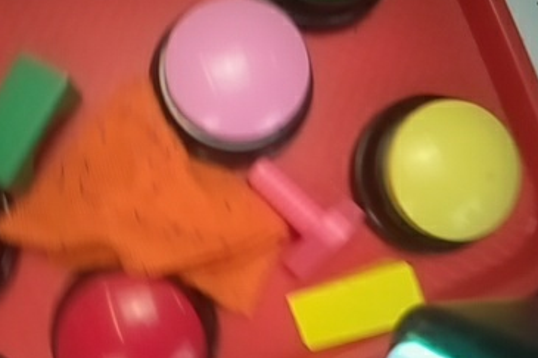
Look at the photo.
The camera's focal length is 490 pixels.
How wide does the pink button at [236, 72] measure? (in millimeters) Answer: ~73 millimeters
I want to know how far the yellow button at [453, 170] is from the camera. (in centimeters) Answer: ~23.6 centimeters
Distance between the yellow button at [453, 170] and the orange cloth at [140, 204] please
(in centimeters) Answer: ~15.4 centimeters
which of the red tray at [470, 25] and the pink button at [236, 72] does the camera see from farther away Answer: the red tray
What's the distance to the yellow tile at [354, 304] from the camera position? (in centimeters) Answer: ~25.2 centimeters
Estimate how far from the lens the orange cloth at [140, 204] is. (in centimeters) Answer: ~23.1 centimeters
